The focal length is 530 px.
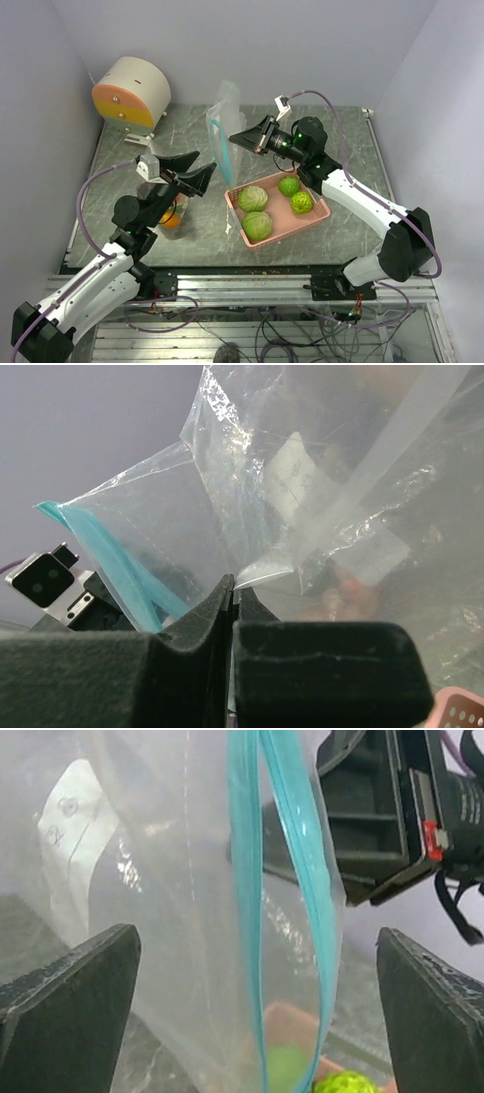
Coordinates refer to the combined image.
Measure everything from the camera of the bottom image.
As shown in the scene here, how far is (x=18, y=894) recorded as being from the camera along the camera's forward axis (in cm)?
73.6

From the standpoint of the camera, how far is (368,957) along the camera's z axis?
0.89 m

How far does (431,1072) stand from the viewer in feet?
0.32

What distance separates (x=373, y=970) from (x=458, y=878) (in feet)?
1.90

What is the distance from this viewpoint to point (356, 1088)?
498 mm

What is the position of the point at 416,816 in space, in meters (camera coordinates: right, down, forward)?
(0.081, -0.044, 0.241)

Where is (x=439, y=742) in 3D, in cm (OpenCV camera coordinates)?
(10.2, -8.7, 26.2)

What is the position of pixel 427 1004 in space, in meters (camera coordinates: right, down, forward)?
(0.036, 0.018, 0.102)

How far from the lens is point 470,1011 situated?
0.09 metres

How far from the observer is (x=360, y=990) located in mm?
794

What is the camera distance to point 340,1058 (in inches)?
22.85

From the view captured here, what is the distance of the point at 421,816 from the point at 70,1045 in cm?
19.1

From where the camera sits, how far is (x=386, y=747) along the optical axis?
0.26 meters

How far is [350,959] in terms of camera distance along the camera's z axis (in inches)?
34.04
